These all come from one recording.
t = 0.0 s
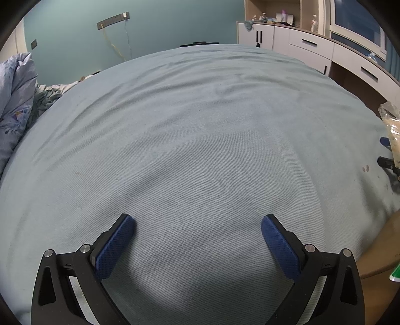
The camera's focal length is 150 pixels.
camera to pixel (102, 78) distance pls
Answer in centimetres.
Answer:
The distance between the camera and pixel (102, 78) comes out to 43.0cm.
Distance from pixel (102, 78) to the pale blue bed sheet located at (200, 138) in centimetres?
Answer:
Taking depth into account, the pale blue bed sheet located at (200, 138) and pixel (102, 78) are 56.3cm apart.
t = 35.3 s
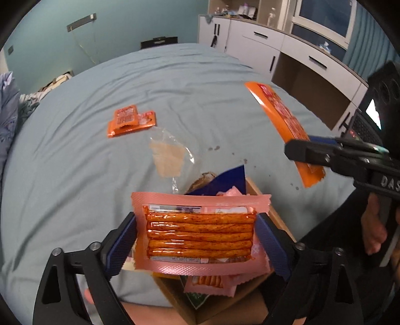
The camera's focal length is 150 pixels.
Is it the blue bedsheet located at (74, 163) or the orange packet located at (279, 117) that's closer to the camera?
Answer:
In this photo, of the blue bedsheet located at (74, 163) and the orange packet located at (279, 117), the one closer to the camera is the orange packet.
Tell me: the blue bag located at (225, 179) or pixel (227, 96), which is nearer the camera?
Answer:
Of the blue bag located at (225, 179) and pixel (227, 96), the one in front from the camera's view is the blue bag located at (225, 179).
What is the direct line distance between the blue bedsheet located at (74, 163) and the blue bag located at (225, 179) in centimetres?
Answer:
From the blue bedsheet located at (74, 163) to the blue bag located at (225, 179) it is 32.9cm.
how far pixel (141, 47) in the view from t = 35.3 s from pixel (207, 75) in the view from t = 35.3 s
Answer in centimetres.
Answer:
Measured point to point, pixel (141, 47) in the view from t = 35.3 s and pixel (207, 75) in the view from t = 35.3 s are 136.8cm apart.
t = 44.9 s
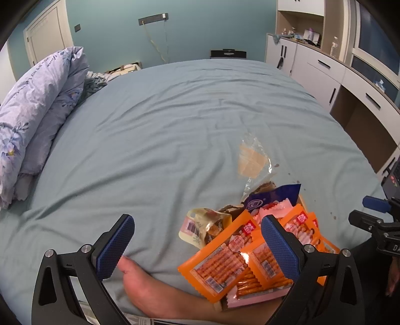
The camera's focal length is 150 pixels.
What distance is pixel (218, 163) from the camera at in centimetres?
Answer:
Relative to the camera, pixel (218, 163) sits at a depth of 32.7cm.
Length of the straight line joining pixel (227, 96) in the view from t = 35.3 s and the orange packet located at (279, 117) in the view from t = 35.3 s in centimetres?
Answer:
The distance separating pixel (227, 96) in the view from t = 35.3 s and the orange packet located at (279, 117) in the view from t = 35.3 s is roughly 33.8cm.
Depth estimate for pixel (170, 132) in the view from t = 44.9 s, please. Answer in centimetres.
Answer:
The estimated depth of pixel (170, 132) in the view from t = 44.9 s from the camera is 39.3cm.
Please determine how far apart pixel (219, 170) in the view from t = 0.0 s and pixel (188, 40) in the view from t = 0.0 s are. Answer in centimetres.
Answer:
The distance separating pixel (219, 170) in the view from t = 0.0 s and pixel (188, 40) in the view from t = 0.0 s is roughly 176.7cm.
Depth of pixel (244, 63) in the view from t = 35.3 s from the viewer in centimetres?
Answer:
From the lens, pixel (244, 63) in the view from t = 35.3 s is about 58.7cm away.
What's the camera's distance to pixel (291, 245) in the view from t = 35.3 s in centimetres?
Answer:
Looking through the camera, pixel (291, 245) in the view from t = 35.3 s is about 6.9cm away.
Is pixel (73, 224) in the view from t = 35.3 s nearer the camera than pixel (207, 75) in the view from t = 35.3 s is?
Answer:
Yes
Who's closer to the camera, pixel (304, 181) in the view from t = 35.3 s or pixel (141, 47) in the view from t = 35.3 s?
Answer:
Of pixel (304, 181) in the view from t = 35.3 s and pixel (141, 47) in the view from t = 35.3 s, the one in front from the camera's view is pixel (304, 181) in the view from t = 35.3 s.
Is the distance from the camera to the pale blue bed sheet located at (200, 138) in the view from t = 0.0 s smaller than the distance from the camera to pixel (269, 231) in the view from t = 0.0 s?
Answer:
No
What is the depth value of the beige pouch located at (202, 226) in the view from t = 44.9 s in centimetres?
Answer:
The z-distance from the camera to the beige pouch located at (202, 226) in the view from t = 44.9 s is 18.4cm.
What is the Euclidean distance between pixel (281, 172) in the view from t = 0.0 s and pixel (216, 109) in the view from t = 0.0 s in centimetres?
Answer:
A straight line from pixel (281, 172) in the view from t = 0.0 s to pixel (216, 109) in the view from t = 0.0 s would be 11.3cm long.
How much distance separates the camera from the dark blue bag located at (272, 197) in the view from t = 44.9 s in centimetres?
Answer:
The estimated depth of the dark blue bag located at (272, 197) in the view from t = 44.9 s from the camera is 19.8cm.
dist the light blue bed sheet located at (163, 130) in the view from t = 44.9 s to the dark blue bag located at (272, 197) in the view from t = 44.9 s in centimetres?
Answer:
The light blue bed sheet located at (163, 130) in the view from t = 44.9 s and the dark blue bag located at (272, 197) in the view from t = 44.9 s sit about 32.0cm from each other.
